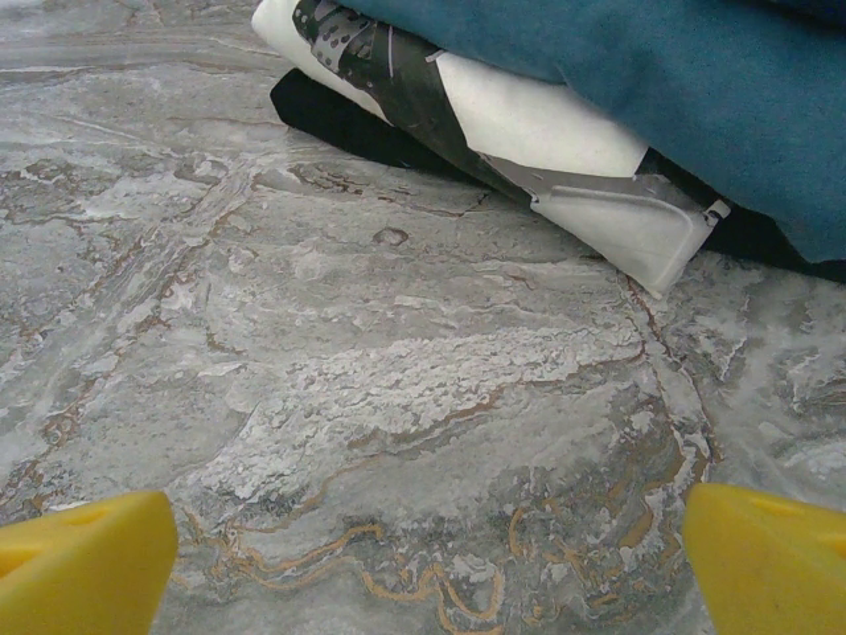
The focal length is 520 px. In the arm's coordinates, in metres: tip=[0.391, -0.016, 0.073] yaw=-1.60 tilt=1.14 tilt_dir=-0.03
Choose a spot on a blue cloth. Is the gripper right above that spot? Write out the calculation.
Blue cloth: pixel (730, 85)
Going straight down, the gripper lands at: (432, 588)
Error right in the image ≈ 0.089 m
Error up in the image ≈ 0.113 m
Image right, in the arm's axes = (cos(yaw), sin(yaw)) = (cos(-1.60), sin(-1.60)) = (-0.029, -1.000)
Image up, in the arm's axes = (-sin(yaw), cos(yaw)) = (1.000, -0.029)
Move = error right * image right + error up * image up = 0.089 * (-0.029, -1.000) + 0.113 * (1.000, -0.029) = (0.110, -0.092) m
New position = tip + move = (0.391, -0.016) + (0.110, -0.092) = (0.501, -0.108) m
Length of the move = sqrt(0.110^2 + (-0.092)^2) = 0.143 m
Lined up (within 0.02 m)? 0.143 >= 0.02, so no
